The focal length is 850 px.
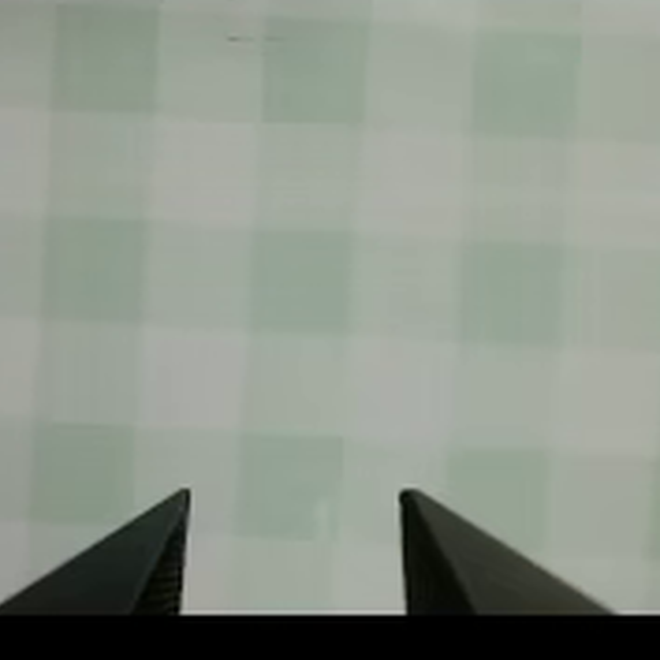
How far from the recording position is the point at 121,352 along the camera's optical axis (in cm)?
33.7

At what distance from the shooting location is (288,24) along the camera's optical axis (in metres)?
0.342

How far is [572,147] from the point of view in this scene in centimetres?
34.8

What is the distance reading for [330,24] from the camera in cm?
34.3

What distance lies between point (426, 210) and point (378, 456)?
0.330 feet

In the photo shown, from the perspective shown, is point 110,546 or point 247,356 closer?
point 110,546

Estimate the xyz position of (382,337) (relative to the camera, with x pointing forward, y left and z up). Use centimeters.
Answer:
(34.4, -2.1, -0.3)

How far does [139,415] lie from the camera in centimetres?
33.8

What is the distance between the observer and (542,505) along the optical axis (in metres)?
0.346

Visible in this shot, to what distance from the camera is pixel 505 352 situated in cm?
34.6

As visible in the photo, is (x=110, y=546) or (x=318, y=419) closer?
(x=110, y=546)

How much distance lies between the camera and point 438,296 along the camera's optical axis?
1.133 feet

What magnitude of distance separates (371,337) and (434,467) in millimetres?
58

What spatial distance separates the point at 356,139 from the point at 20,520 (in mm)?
203

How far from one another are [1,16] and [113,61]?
0.047 meters

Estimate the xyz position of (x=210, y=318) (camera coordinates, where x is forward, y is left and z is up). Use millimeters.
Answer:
(339, 48, 4)

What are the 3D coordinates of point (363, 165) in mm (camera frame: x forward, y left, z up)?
(344, -13, 66)

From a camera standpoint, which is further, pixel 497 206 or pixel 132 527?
pixel 497 206

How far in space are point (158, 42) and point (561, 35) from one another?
0.160 m

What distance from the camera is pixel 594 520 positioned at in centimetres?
34.7

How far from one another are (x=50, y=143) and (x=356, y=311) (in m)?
0.139
